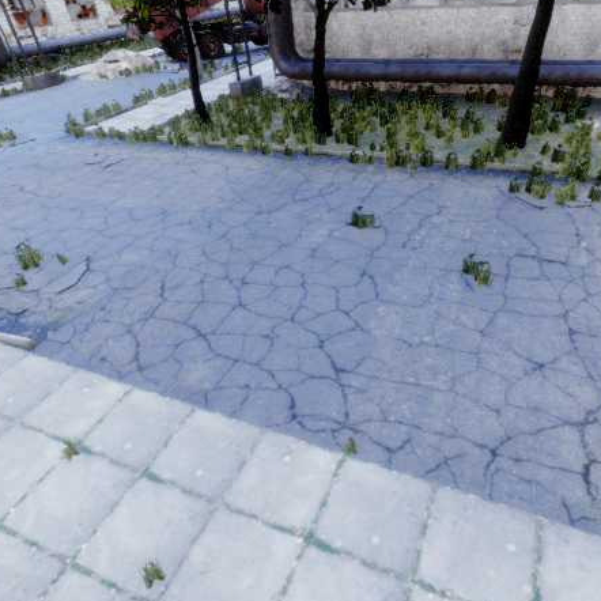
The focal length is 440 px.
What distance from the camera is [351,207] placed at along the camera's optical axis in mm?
9735

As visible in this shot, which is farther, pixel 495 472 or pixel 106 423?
pixel 106 423

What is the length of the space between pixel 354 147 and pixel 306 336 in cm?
841

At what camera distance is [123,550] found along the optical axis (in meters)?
4.12

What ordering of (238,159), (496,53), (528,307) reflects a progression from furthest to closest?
(496,53), (238,159), (528,307)

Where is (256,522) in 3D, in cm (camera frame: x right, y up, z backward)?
(-43, -219, -418)

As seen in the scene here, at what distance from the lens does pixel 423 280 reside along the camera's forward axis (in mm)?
7210

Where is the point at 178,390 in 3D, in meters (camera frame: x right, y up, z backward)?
(-1.57, -1.19, -5.74)

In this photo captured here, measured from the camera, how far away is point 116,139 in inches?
613

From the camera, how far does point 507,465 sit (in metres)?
4.35

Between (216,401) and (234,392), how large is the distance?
0.82ft

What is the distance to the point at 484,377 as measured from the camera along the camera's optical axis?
5362 millimetres

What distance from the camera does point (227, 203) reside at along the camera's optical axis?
1048cm

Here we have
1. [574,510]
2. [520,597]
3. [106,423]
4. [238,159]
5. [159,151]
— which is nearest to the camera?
[520,597]

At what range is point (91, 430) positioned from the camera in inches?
211

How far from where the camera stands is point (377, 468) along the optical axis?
450 centimetres

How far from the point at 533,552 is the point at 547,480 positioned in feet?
2.61

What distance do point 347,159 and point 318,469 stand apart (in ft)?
31.4

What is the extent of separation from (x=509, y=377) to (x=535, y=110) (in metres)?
11.3

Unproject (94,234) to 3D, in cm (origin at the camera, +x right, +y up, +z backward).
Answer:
(-436, 137, -974)

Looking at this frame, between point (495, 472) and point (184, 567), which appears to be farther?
point (495, 472)

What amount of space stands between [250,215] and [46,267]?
4.10m
